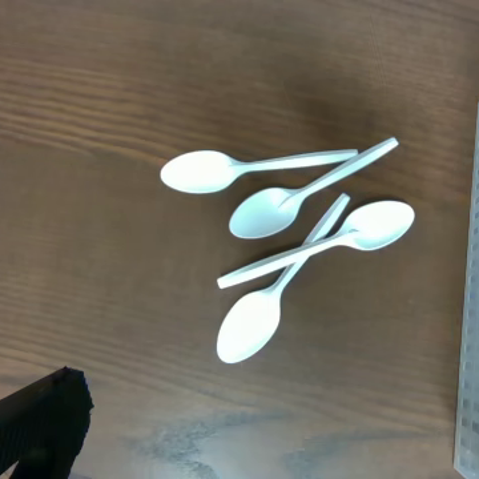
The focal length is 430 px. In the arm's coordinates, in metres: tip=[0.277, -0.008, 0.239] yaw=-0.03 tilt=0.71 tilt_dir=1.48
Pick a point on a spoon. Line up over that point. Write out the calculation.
Spoon: at (266, 212)
Spot straight below the gripper: (264, 363)
Error right in the image ≈ -0.002 m
Error up in the image ≈ 0.120 m
Image right, in the arm's axes = (cos(yaw), sin(yaw)) = (cos(-0.03), sin(-0.03)) = (1.000, -0.030)
Image up, in the arm's axes = (-sin(yaw), cos(yaw)) = (0.030, 1.000)
Move = error right × image right + error up × image up = -0.002 × (1.000, -0.030) + 0.120 × (0.030, 1.000) = (0.002, 0.120) m
New position = tip + move = (0.277, -0.008) + (0.002, 0.120) = (0.279, 0.112) m
Length of the move = √(0.002² + 0.120²) = 0.120 m
Lined up already (within 0.02 m)? 0.120 ≥ 0.02, so no
